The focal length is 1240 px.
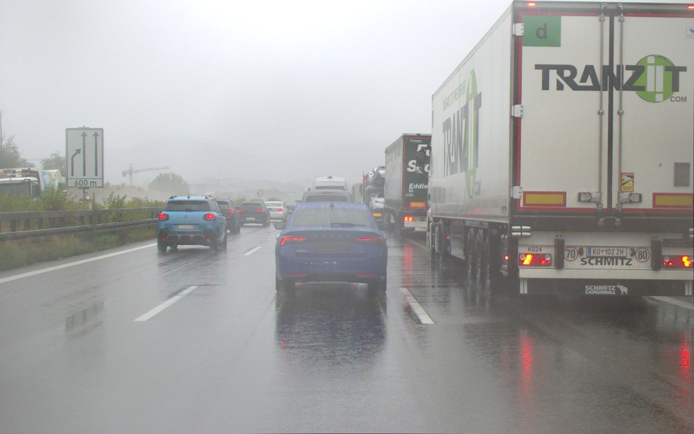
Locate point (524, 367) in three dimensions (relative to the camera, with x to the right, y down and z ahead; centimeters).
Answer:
(229, 197, 1584)

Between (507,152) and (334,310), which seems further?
(334,310)

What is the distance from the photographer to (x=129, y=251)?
34252mm

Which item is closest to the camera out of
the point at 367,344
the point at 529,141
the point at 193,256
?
the point at 529,141

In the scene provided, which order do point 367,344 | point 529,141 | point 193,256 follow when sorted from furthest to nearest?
point 193,256
point 367,344
point 529,141

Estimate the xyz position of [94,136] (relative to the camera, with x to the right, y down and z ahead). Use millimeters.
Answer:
(-8441, -2532, 41732)

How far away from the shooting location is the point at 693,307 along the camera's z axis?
3955 centimetres

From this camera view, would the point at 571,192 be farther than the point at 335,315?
No

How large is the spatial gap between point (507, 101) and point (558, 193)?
134 centimetres

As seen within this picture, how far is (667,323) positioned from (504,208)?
82.5ft

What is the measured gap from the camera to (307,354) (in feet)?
60.5

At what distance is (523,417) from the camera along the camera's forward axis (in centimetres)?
1589

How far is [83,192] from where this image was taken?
113 feet

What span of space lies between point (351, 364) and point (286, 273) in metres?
1.66

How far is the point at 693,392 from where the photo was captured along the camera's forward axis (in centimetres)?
3937

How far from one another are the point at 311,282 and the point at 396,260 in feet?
4.37

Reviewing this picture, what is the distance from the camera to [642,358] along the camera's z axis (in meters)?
39.7

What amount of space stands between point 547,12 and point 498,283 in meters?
3.51

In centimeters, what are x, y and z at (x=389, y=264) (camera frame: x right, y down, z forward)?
(67, 77, 1855)

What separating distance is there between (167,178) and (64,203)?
8312 millimetres

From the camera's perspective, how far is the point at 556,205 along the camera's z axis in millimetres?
15885

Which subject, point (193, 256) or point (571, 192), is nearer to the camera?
point (571, 192)

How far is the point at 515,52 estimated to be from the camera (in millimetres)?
15885
